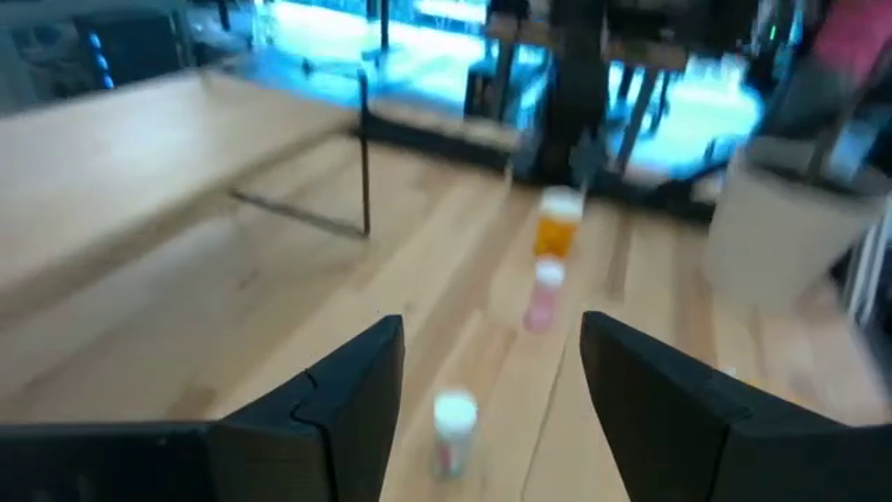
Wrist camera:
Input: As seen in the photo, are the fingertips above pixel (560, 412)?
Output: Yes.
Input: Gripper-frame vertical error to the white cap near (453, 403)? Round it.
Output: 12 cm down.
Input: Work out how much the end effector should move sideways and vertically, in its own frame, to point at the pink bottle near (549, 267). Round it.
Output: 8 cm right, 9 cm down.
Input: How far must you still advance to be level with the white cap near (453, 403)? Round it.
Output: 13 cm.
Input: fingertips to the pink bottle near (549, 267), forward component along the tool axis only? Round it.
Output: 27 cm.
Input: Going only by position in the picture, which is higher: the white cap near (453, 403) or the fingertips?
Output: The fingertips.
